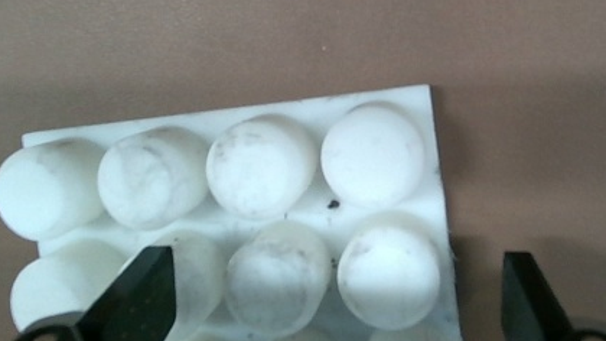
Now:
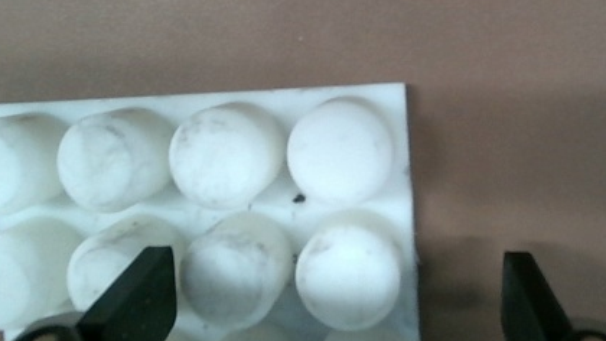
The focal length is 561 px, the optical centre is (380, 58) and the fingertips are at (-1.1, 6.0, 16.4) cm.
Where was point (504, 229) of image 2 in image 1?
[535, 220]
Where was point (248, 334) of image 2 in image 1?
[294, 339]
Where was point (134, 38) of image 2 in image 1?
[162, 59]
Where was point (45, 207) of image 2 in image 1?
[88, 229]
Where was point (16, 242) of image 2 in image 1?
[62, 264]
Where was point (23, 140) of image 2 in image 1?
[64, 166]
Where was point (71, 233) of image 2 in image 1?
[114, 253]
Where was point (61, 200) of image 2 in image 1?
[102, 221]
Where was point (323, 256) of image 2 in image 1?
[363, 258]
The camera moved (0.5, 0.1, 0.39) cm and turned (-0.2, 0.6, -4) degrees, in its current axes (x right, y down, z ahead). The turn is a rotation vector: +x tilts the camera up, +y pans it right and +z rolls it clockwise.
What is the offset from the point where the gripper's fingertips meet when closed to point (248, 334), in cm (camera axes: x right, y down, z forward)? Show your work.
Same point in image 1: (294, 339)
Lens distortion: small
Corrected for the turn = (294, 339) rotated by (0.2, -0.6, 4) degrees = (269, 330)
Disparity in x = 269 - 248 = 21 px
Pixels from centre = 269 - 380 = -111 px
Depth = (focal length * move right - pixels from centre * move ahead) / disparity = (561 * 0.5 - (-111) * 0.39) / 21 = (280.5 - (-43.29)) / 21 = 323.79 / 21 = 15.4 cm
Right of the camera = (x - centre x) * depth / focal length = (248 - 380) * 15.4 / 561 = -3.6 cm
Down from the camera = (y - centre y) * depth / focal length = (334 - 58) * 15.4 / 561 = 7.6 cm
From the fingertips = (right, down, depth) - fingertips = (-3.6, 7.6, 15.4) - (-1.1, 6.0, 16.4) = (-2.5, 1.6, -1.0) cm
Between the fingers? maybe
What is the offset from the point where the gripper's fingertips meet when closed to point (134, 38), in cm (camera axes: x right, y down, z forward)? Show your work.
Same point in image 1: (162, 59)
Lens distortion: small
Corrected for the turn = (162, 59) rotated by (0.2, -0.6, 4) degrees = (156, 42)
Disparity in x = 156 - 134 = 22 px
Pixels from centre = 156 - 380 = -224 px
Depth = (focal length * move right - pixels from centre * move ahead) / disparity = (561 * 0.5 - (-224) * 0.39) / 22 = (280.5 - (-87.36)) / 22 = 367.86 / 22 = 16.7 cm
Right of the camera = (x - centre x) * depth / focal length = (134 - 380) * 16.7 / 561 = -7.3 cm
Down from the camera = (y - centre y) * depth / focal length = (38 - 58) * 16.7 / 561 = -0.6 cm
From the fingertips = (right, down, depth) - fingertips = (-7.3, -0.6, 16.7) - (-1.1, 6.0, 16.4) = (-6.2, -6.6, 0.3) cm
Between the fingers? no
